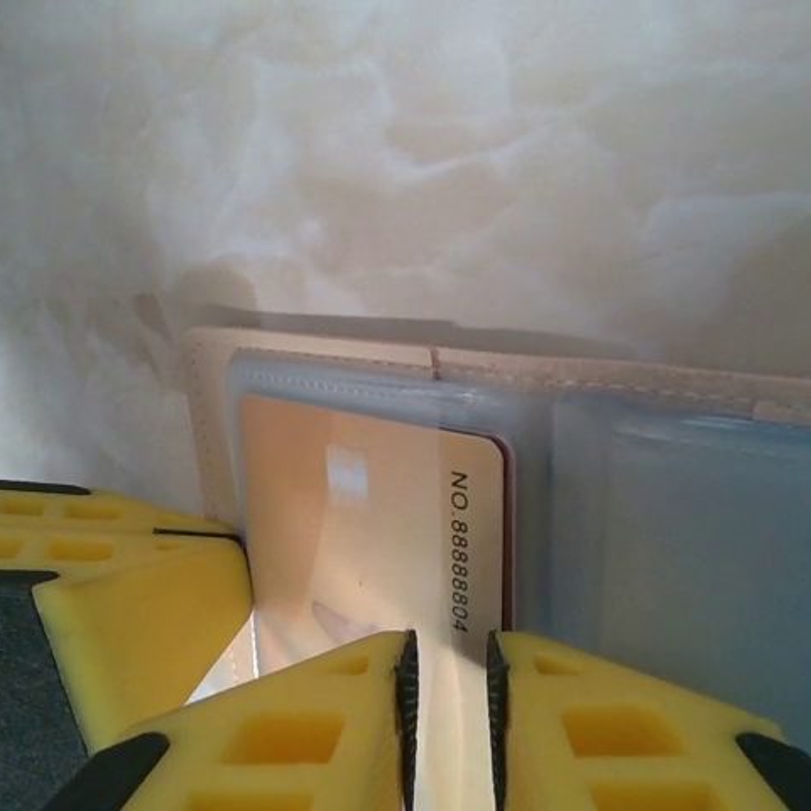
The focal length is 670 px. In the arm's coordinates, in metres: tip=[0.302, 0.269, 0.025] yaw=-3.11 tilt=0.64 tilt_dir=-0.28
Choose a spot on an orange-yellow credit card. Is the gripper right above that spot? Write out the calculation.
Orange-yellow credit card: pixel (379, 516)
Spot straight below the gripper: (476, 643)
Offset right in the picture: about -0.019 m
Offset up in the picture: about 0.016 m
Picture right, in the arm's axes = (cos(yaw), sin(yaw)) = (cos(-3.11), sin(-3.11)) = (-1.000, -0.032)
Picture up, in the arm's axes = (-sin(yaw), cos(yaw)) = (0.032, -1.000)
Move = offset right * picture right + offset up * picture up = -0.019 * (-1.000, -0.032) + 0.016 * (0.032, -1.000) = (0.020, -0.015) m
New position = tip + move = (0.302, 0.269) + (0.020, -0.015) = (0.322, 0.254) m
Length of the move = sqrt(0.020^2 + (-0.015)^2) = 0.025 m
Lined up (within 0.02 m)? 0.025 >= 0.02, so no
